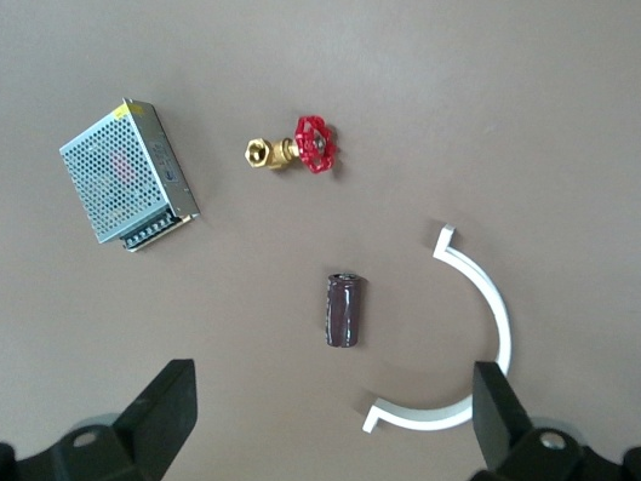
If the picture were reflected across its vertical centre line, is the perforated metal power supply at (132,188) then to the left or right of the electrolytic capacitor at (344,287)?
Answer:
right
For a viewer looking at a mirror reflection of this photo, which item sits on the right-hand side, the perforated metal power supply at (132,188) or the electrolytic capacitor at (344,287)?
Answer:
the perforated metal power supply
